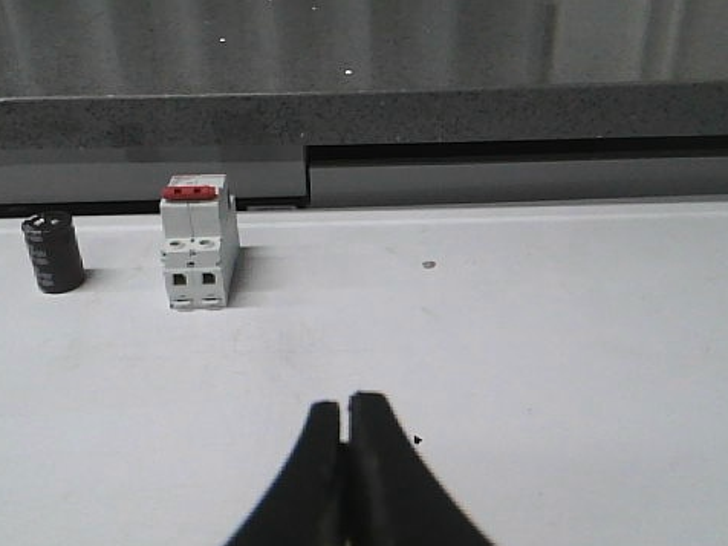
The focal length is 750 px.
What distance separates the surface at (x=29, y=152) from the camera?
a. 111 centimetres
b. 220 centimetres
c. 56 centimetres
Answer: c
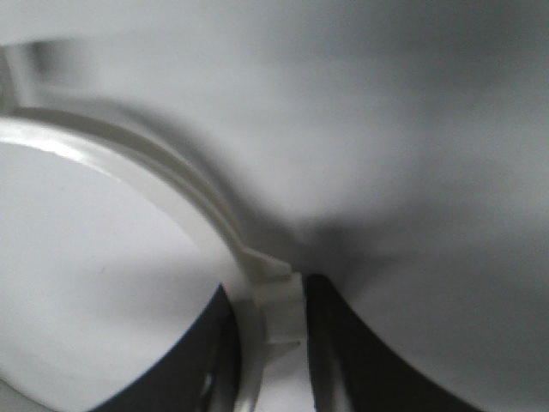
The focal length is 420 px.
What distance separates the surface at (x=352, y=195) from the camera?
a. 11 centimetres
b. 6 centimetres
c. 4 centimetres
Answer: a
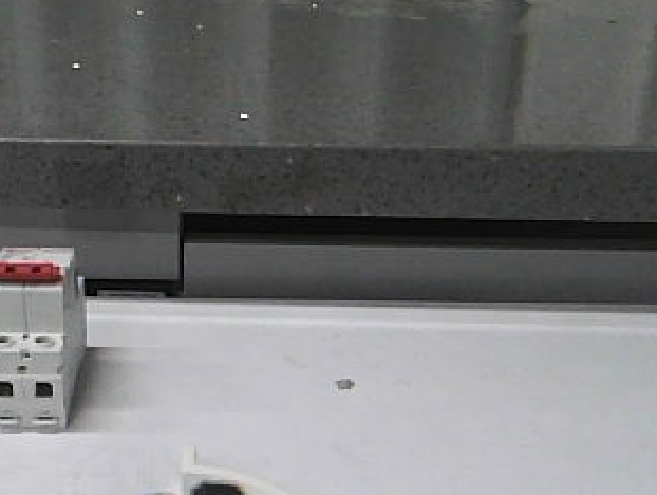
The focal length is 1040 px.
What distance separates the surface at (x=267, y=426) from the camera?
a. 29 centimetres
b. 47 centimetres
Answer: b
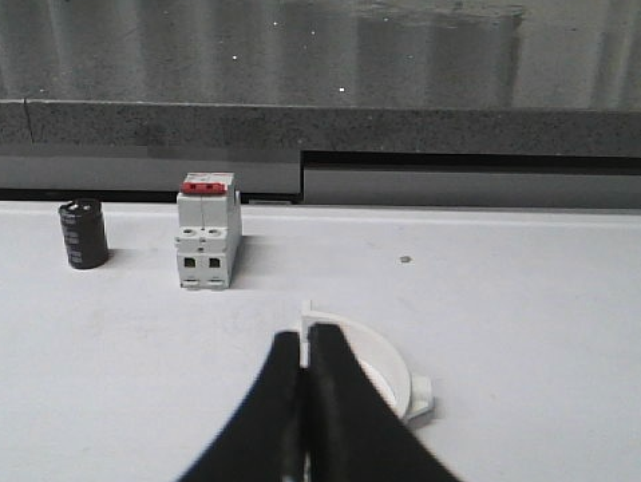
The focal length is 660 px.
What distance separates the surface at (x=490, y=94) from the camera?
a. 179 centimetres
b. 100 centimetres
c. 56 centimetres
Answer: c
